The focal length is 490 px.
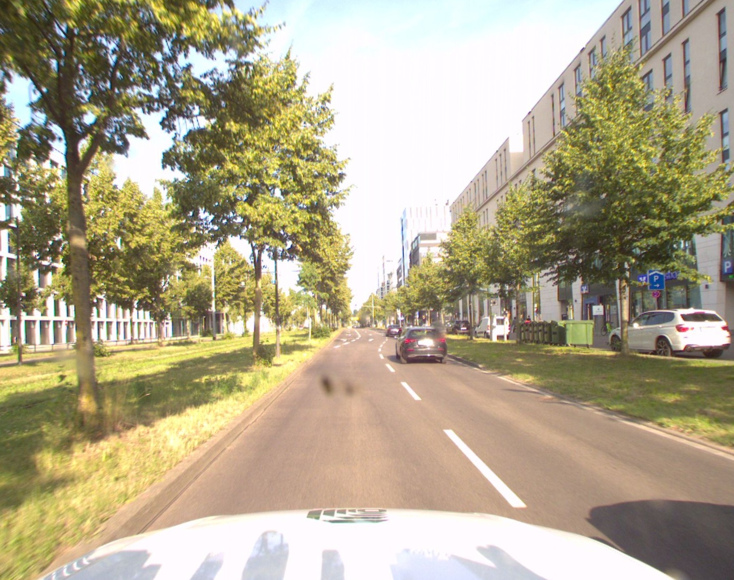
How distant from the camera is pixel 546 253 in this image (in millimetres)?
17963

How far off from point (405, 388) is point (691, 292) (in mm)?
29250

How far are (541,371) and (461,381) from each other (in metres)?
2.49

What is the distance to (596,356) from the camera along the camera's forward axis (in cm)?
1670

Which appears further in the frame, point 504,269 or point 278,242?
point 504,269

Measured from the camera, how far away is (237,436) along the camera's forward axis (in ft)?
21.6

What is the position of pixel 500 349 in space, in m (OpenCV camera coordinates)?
(6.09, 2.79, 22.82)

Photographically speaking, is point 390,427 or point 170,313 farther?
point 170,313

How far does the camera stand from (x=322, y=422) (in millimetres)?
7692

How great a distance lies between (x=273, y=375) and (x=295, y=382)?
0.64 meters

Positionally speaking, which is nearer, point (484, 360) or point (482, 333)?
point (484, 360)

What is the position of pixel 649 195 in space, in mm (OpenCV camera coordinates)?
(7731, -2519, 14119)

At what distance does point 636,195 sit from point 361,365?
10.00 m

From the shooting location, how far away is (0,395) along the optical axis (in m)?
10.6

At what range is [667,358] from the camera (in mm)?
14991

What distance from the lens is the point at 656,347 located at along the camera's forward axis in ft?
57.5

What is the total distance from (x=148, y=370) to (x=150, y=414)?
992 cm

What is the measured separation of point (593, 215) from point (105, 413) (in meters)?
13.9

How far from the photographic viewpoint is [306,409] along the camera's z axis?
8832 mm

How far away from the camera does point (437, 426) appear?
7.25 metres

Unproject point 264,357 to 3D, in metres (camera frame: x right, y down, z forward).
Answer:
(-3.34, 2.19, 15.47)

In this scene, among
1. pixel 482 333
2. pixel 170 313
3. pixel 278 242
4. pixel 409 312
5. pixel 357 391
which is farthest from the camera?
pixel 409 312

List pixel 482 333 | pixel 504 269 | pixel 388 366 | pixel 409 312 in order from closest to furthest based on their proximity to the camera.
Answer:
pixel 388 366
pixel 504 269
pixel 482 333
pixel 409 312
